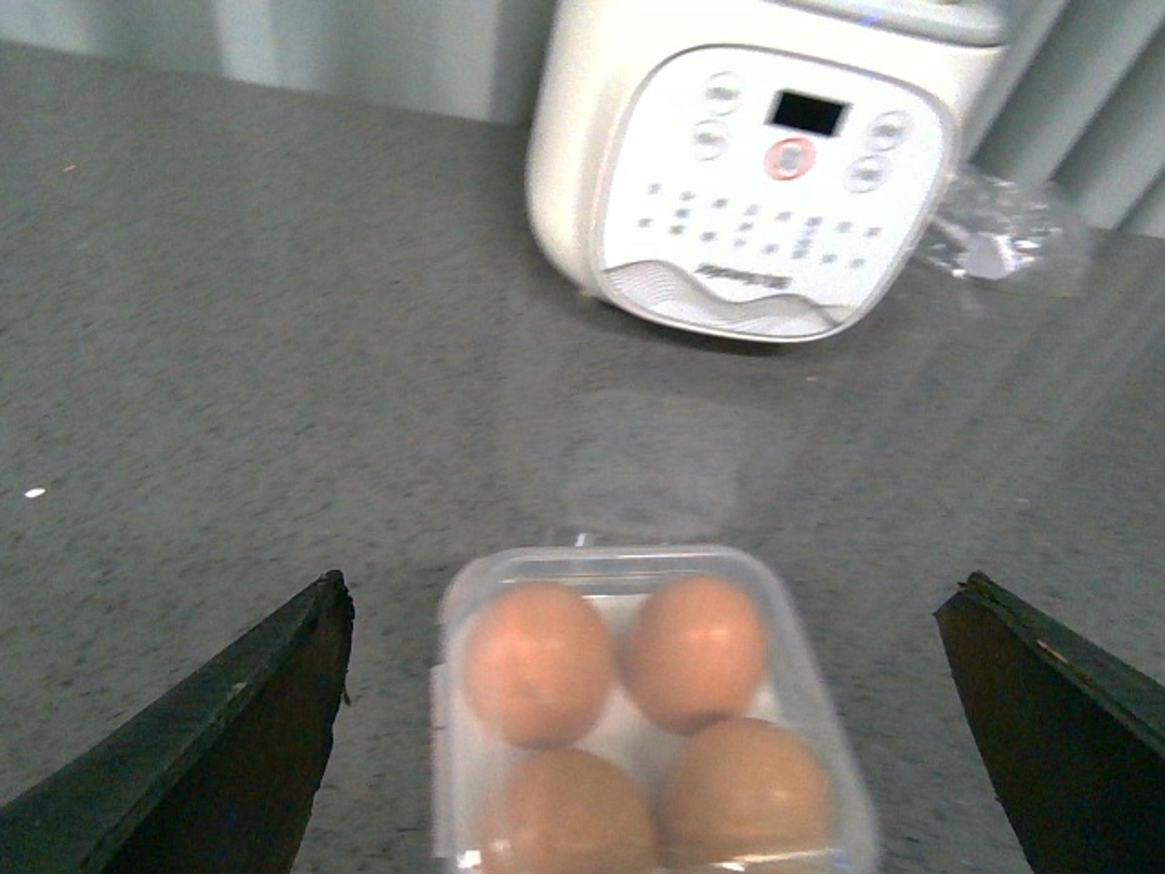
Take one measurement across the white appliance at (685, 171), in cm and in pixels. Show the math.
True size ≈ 19.2 cm
Edge pixels: (528, 171), (949, 171)
Size in the image = 949 - 528 = 421 px
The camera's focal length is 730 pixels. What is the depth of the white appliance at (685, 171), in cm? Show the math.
Distance from the camera = focal length × true size / size in the image = 730 × 19.2 / 421 = 33.3 cm
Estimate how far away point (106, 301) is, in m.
0.332
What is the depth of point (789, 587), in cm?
29.6
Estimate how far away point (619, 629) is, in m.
0.206
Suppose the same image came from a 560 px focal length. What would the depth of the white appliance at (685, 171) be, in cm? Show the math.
Distance from the camera = focal length × true size / size in the image = 560 × 19.2 / 421 = 25.5 cm
